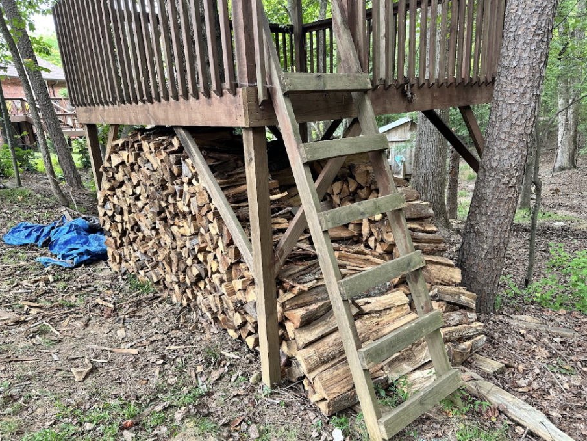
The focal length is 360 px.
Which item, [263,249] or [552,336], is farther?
[552,336]

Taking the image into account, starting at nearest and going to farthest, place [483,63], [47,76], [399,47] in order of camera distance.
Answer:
[399,47] → [483,63] → [47,76]

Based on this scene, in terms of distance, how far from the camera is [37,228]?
6160mm

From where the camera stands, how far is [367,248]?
3.45 meters

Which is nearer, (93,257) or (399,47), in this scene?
(399,47)

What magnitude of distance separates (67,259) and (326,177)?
15.2 feet

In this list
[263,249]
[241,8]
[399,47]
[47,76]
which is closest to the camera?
[241,8]

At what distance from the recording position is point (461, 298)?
3242 millimetres

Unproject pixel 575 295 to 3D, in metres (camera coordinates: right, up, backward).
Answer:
(3.22, -0.86, -4.10)

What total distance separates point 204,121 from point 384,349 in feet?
6.82

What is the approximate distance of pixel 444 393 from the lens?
2332 millimetres

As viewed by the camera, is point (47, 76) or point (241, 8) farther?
point (47, 76)

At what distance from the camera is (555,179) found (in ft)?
41.0

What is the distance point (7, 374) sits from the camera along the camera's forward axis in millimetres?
3090

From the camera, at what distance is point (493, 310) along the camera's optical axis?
3812 millimetres

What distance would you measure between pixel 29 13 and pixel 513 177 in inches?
489

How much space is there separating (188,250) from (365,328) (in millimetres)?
1965

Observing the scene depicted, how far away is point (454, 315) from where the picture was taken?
3.14 m

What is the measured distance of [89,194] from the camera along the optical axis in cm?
829

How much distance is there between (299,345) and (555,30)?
16569 millimetres

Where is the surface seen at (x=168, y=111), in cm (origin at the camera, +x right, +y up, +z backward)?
(-114, 99, -327)

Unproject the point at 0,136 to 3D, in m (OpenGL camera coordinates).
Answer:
(-13.08, 3.72, -16.03)

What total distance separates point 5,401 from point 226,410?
1.72 metres
